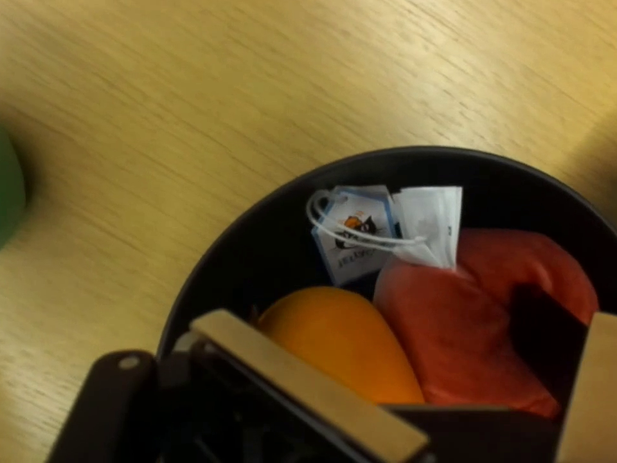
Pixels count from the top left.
Measured from the camera, the spot at pixel (257, 52) is 19.7 cm away.
A straight line from the spot at pixel (520, 287) to the spot at pixel (360, 101) would be 9.9 cm long.
In the depth comparison of the spot at pixel (452, 285) and the spot at pixel (65, 321), the closer one is the spot at pixel (452, 285).
When the spot at pixel (186, 150) and the spot at pixel (502, 276) are compared by distance to the camera, the closer is the spot at pixel (502, 276).
Measured from the camera, the spot at pixel (520, 287) is 15.6 cm away.
The camera sees the spot at pixel (360, 101) at a depth of 20.2 cm.
The distance from the spot at pixel (502, 276) to the spot at pixel (257, 52) is 13.0 cm.
